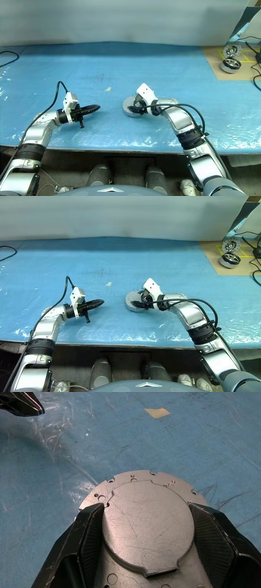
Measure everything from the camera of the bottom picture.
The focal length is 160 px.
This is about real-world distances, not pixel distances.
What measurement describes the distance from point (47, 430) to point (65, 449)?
4.6 centimetres

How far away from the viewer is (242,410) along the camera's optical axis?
208 millimetres

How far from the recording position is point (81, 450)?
0.186 metres

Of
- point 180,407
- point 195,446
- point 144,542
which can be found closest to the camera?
point 144,542

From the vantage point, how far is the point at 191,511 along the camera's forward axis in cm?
9.8

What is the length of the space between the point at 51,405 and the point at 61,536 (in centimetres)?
23.6

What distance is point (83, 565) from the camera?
2.51 inches

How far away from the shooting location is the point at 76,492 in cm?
15.9

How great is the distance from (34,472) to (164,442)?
5.88 inches

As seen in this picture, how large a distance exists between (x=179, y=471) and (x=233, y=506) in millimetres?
58

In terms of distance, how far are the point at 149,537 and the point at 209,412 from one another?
0.201 meters

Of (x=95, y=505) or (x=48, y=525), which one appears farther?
(x=48, y=525)

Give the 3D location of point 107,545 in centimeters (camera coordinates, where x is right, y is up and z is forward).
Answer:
(-1.1, -2.9, 8.5)

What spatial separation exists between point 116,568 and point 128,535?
18mm

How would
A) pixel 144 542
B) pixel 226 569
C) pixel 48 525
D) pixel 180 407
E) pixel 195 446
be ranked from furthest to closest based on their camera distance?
pixel 180 407
pixel 195 446
pixel 48 525
pixel 144 542
pixel 226 569

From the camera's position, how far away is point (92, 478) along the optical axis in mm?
166

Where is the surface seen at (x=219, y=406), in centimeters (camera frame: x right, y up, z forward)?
(12.2, 11.3, 21.4)

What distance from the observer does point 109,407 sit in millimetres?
225

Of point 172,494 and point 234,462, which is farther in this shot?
point 234,462

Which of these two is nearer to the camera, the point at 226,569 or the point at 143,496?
the point at 226,569

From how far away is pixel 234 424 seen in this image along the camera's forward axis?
0.640 feet

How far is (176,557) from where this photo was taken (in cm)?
8.0

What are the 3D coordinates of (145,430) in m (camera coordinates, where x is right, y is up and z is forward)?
(0.021, 0.074, 0.198)
